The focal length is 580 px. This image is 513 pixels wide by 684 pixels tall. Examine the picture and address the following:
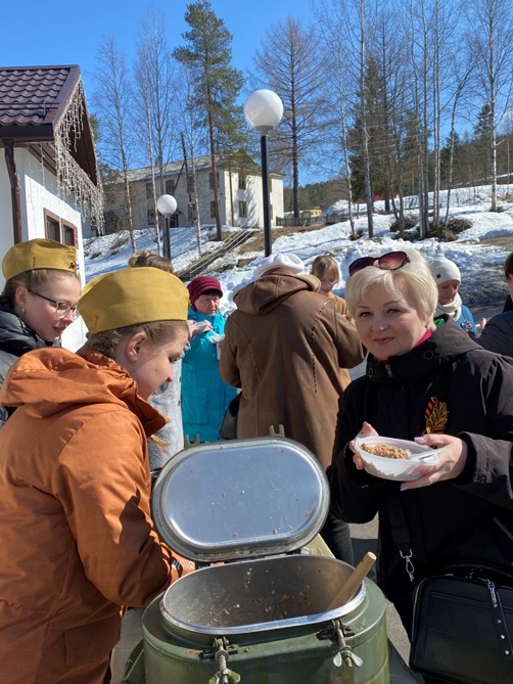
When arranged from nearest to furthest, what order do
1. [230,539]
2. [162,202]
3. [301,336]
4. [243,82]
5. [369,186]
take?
[230,539] < [301,336] < [162,202] < [369,186] < [243,82]

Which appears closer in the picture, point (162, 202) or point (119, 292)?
point (119, 292)

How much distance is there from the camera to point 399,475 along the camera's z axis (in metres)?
1.42

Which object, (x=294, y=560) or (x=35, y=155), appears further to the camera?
(x=35, y=155)

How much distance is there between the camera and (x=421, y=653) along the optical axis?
1.57 metres

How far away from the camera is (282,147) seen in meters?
36.2

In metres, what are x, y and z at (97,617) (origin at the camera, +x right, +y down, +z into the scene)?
(-0.38, 0.66, 1.41)

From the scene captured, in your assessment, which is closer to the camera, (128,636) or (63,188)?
(128,636)

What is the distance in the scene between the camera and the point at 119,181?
1618 inches

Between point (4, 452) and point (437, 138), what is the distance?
31.6m

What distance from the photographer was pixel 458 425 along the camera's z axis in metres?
1.67

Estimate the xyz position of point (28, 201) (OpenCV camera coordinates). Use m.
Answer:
(-3.09, -1.90, 7.67)

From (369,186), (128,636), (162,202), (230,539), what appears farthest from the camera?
(369,186)

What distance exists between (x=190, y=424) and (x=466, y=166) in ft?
145

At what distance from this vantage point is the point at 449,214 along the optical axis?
30.4 m

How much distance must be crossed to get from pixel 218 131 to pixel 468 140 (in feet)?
68.5

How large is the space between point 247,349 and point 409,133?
30.7 m

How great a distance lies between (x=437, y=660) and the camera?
1.56 metres

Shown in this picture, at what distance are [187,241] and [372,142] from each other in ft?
43.1

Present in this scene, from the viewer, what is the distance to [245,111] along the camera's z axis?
7.50 m

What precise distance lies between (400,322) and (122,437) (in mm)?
976

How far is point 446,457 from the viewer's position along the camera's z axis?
1.46m

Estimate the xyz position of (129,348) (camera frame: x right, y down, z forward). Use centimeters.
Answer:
(-34, 2, 154)
